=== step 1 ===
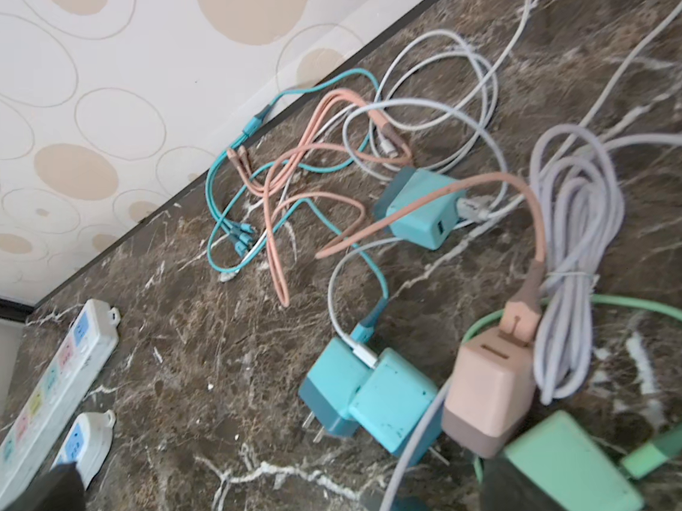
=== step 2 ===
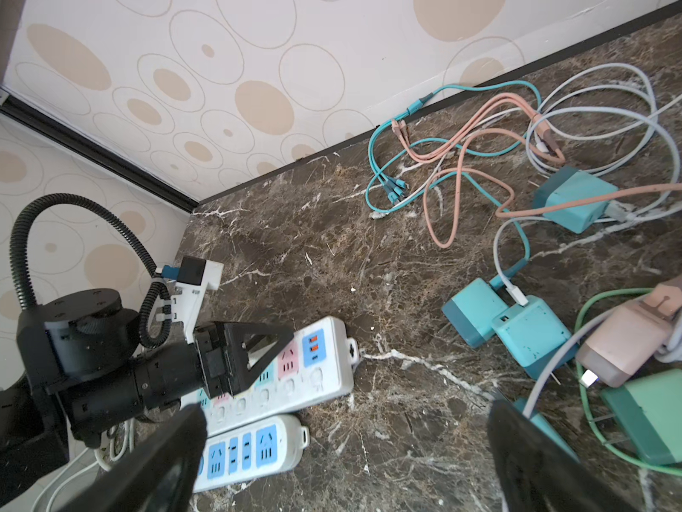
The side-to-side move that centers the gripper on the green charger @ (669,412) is twenty centimetres right.
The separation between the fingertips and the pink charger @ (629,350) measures nineteen centimetres.
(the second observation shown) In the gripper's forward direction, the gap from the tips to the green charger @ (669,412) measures five centimetres.
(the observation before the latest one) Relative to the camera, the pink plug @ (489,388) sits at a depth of eighteen centimetres.
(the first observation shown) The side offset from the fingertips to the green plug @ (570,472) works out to twelve centimetres right.
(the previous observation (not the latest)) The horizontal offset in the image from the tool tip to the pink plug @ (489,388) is nine centimetres right.
